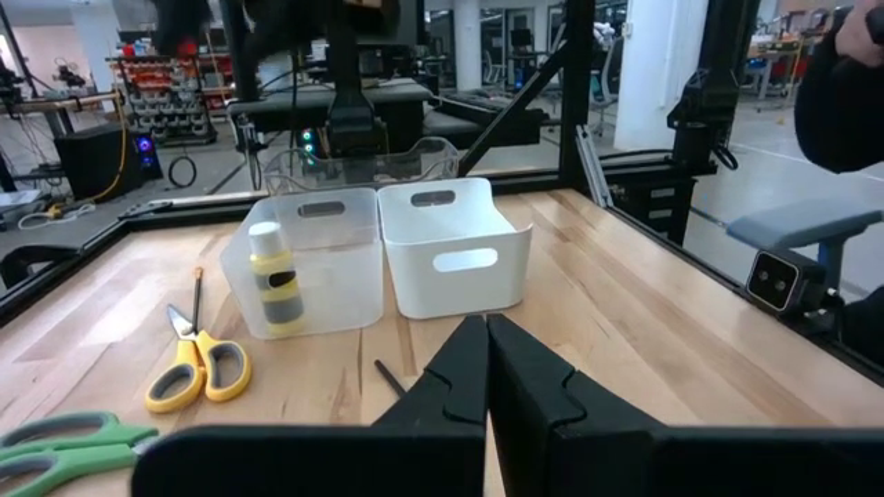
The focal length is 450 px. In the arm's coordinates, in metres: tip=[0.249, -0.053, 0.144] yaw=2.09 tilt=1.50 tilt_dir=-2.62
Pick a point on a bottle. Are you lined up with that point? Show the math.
Bottle: at (271, 257)
Spot straight below the gripper: below the picture
Offset right in the picture ≈ -0.162 m
Offset up in the picture ≈ 0.247 m
Picture right, in the arm's axes = (cos(yaw), sin(yaw)) = (cos(2.09), sin(2.09)) = (-0.496, 0.868)
Picture up, in the arm's axes = (-sin(yaw), cos(yaw)) = (-0.868, -0.496)
Move = offset right × picture right + offset up × picture up = -0.162 × (-0.496, 0.868) + 0.247 × (-0.868, -0.496) = (-0.134, -0.263) m
New position = tip + move = (0.249, -0.053) + (-0.134, -0.263) = (0.115, -0.316) m
Distance to move = √((-0.134)² + (-0.263)²) = 0.295 m
Lined up (within 0.02 m)? 0.295 ≥ 0.02, so no
